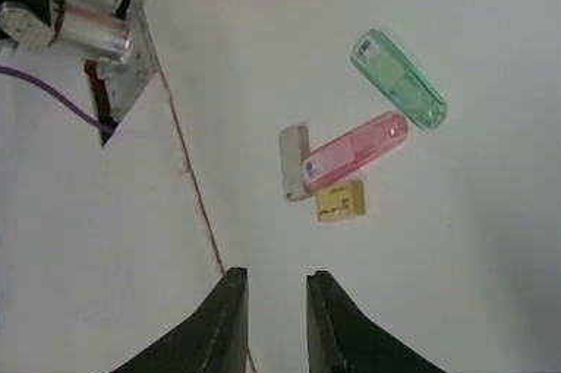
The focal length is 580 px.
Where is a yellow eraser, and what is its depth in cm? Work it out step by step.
Location: (342, 201)
Edges: (317, 206), (364, 196)
Span in pixels = √((364 − 317)² + (206 − 196)²) = 48 px
Real span ≈ 3.4 cm
Distance from the camera = focal length × real span / span in pixels = 580 × 3.4 / 48 = 41.1 cm
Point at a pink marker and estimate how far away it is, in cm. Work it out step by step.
Location: (342, 157)
Edges: (345, 133), (362, 165)
Span in pixels = √((362 − 345)² + (165 − 133)²) = 36 px
Real span ≈ 2.5 cm
Distance from the camera = focal length × real span / span in pixels = 580 × 2.5 / 36 = 40.3 cm
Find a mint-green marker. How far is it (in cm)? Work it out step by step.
Location: (378, 59)
Edges: (385, 95), (415, 67)
Span in pixels = √((415 − 385)² + (95 − 67)²) = 41 px
Real span ≈ 2.5 cm
Distance from the camera = focal length × real span / span in pixels = 580 × 2.5 / 41 = 35.4 cm
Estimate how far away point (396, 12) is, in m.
0.383
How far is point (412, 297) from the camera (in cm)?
35.1
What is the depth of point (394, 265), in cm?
36.2
